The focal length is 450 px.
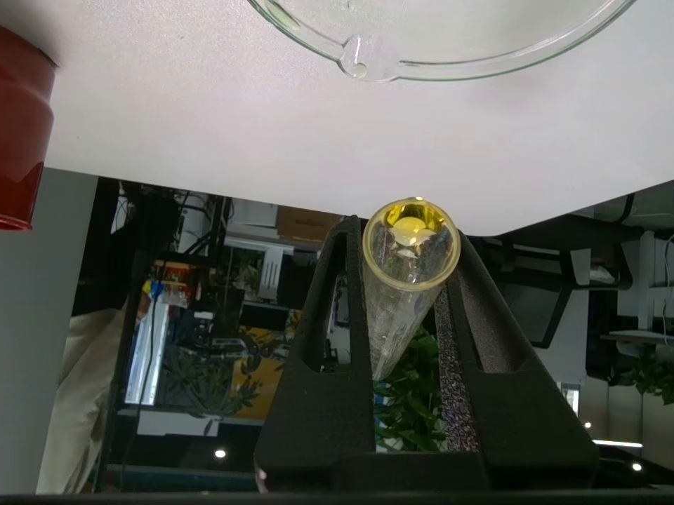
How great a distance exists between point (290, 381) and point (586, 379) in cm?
348.3

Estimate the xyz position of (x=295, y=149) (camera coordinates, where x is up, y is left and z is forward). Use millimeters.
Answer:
(75, 30, 333)

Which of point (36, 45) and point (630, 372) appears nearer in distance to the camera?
point (36, 45)

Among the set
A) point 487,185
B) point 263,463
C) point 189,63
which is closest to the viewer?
point 263,463

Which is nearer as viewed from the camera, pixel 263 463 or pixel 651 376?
pixel 263 463

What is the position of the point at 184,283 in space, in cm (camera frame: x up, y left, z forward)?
(-13.9, 67.7, 206.1)

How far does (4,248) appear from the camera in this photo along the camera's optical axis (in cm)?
62.4

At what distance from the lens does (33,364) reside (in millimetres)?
751

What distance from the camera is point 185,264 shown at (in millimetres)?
2025

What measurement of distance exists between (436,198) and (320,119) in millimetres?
166

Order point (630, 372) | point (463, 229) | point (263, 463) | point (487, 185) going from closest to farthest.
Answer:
1. point (263, 463)
2. point (487, 185)
3. point (463, 229)
4. point (630, 372)

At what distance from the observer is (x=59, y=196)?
2.479 ft

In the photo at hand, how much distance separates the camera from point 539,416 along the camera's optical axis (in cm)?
7.1

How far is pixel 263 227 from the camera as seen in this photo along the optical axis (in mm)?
2679

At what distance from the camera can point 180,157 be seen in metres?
0.392

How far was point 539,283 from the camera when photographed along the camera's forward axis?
1968 millimetres

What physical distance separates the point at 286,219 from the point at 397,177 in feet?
7.080

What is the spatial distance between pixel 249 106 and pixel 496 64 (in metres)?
0.180

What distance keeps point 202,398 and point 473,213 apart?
2.864 m

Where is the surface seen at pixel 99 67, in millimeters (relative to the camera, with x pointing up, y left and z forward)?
(101, 129, 250)

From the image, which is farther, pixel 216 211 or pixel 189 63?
pixel 216 211

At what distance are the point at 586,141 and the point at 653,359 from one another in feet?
10.542

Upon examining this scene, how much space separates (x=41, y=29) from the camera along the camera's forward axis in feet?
0.723
